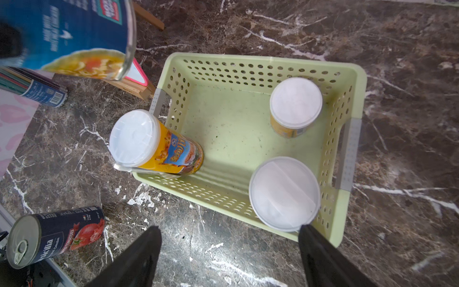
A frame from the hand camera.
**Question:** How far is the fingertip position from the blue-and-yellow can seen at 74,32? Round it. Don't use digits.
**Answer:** sixteen centimetres

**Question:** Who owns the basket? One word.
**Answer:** Unknown

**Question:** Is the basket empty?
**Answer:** No, it holds containers.

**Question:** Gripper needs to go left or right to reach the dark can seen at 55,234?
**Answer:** left

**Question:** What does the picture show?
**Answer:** A pale green plastic basket holding white-lidded containers sits on a dark marbled surface, with more cans to the left and dark gripper fingers at the bottom edge.

